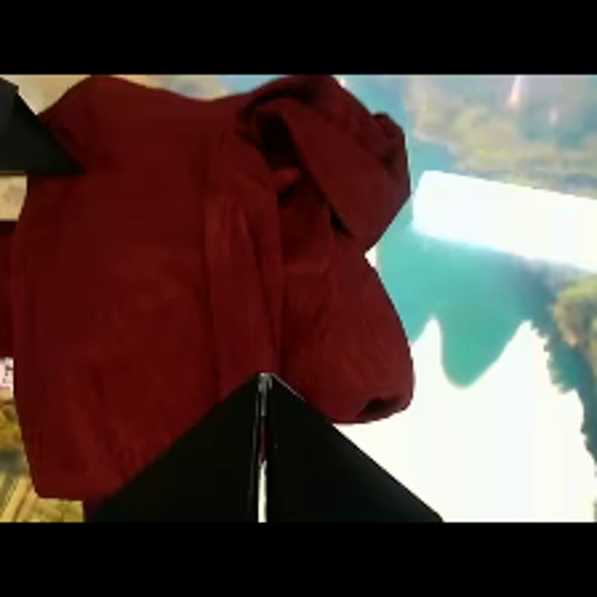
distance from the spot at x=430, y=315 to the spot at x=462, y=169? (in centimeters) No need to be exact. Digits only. 11
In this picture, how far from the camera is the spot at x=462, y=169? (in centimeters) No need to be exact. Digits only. 44
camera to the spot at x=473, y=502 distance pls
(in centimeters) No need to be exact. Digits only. 40
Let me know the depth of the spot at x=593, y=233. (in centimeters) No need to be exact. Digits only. 41
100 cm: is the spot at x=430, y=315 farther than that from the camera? no
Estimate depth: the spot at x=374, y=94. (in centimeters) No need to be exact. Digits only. 46
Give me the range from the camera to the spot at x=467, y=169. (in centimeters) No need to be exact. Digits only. 44
